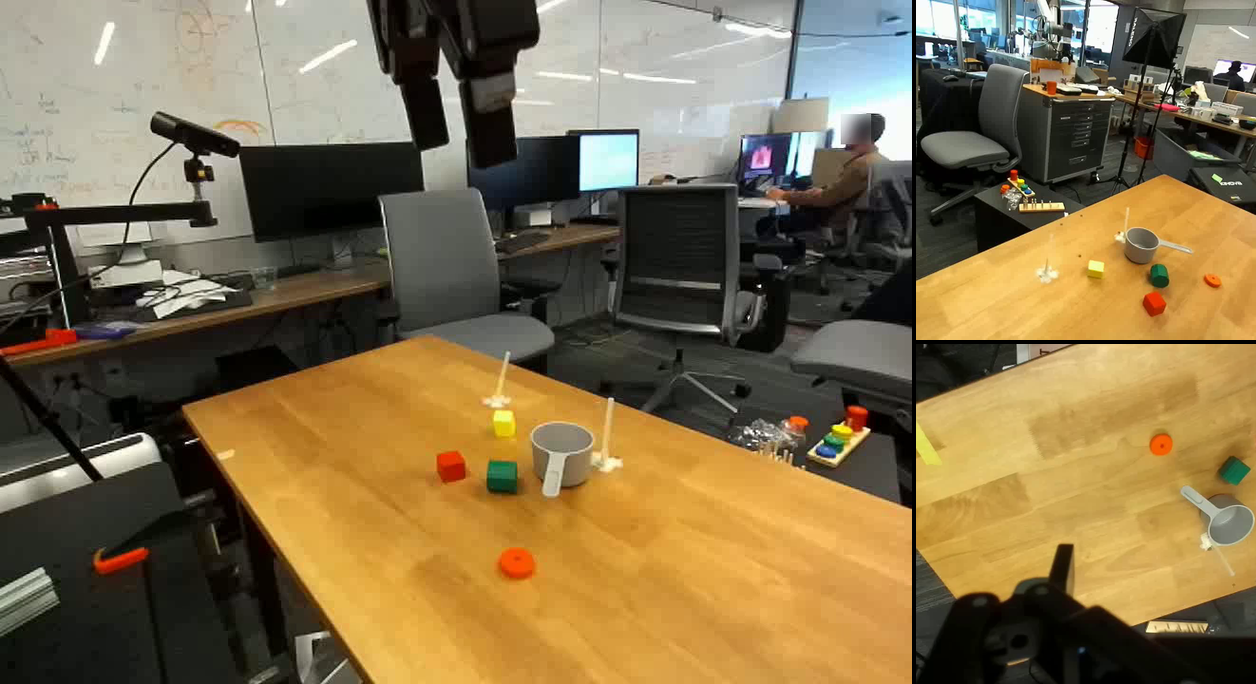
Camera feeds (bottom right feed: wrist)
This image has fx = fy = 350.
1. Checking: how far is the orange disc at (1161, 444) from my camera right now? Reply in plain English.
About 0.576 meters.
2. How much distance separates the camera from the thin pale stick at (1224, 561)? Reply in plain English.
0.699 meters.
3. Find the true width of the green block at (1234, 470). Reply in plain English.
Roughly 0.042 meters.
